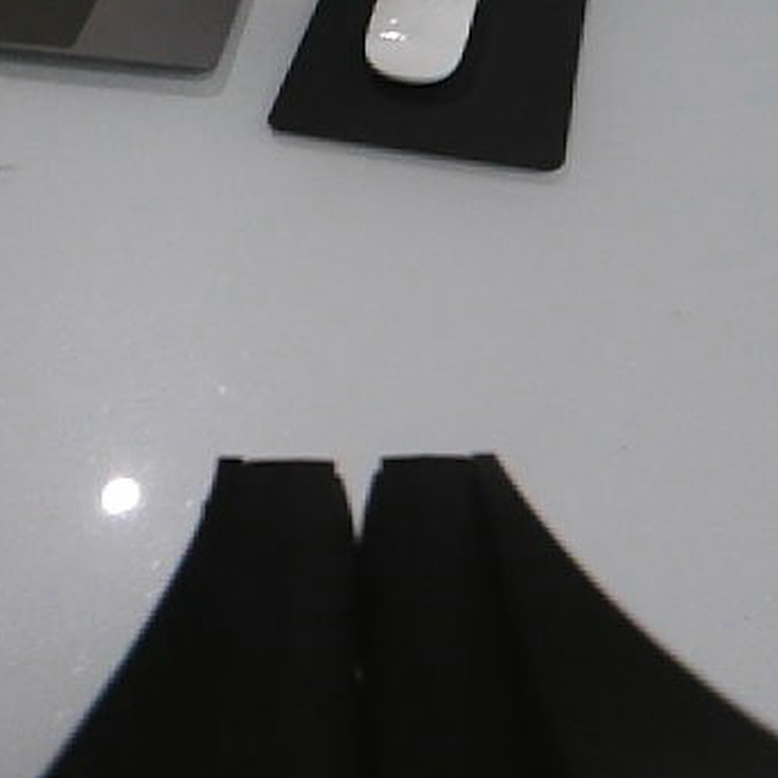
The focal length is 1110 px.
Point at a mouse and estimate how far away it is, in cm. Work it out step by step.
Location: (420, 21)
Edges: (371, 13), (467, 37)
Span in the image = sqrt((467 - 371)**2 + (37 - 13)**2) = 99 px
True span ~ 5.9 cm
Distance from the camera = focal length * true span / span in the image = 1110 * 5.9 / 99 = 66.2 cm
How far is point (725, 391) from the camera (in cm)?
49.1
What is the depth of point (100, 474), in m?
0.458
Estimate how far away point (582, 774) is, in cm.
6.7
